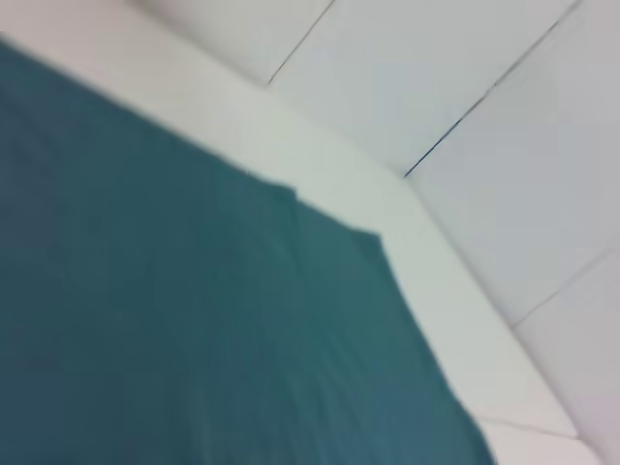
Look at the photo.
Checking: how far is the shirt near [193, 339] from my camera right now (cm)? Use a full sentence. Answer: In this image, the depth of the shirt near [193, 339] is roughly 39.6 centimeters.
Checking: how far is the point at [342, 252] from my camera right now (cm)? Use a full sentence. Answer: In this image, the depth of the point at [342, 252] is roughly 68.0 centimeters.
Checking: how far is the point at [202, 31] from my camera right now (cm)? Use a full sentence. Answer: In this image, the depth of the point at [202, 31] is roughly 83.2 centimeters.
